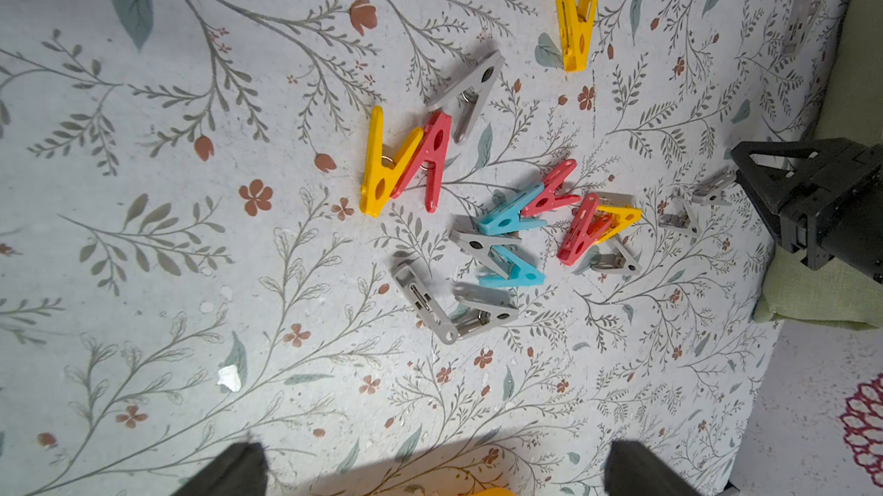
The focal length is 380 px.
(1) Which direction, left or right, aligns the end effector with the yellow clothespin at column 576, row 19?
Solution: right
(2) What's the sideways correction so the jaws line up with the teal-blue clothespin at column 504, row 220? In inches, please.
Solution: right: 1.6 in
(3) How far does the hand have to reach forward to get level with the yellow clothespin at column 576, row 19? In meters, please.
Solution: approximately 0.222 m
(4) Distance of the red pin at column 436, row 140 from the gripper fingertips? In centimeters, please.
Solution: approximately 17.4 cm
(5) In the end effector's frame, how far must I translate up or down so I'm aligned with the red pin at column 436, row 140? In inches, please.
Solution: up: 1.5 in
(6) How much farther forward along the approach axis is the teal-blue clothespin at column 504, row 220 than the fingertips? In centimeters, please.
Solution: approximately 18.4 cm
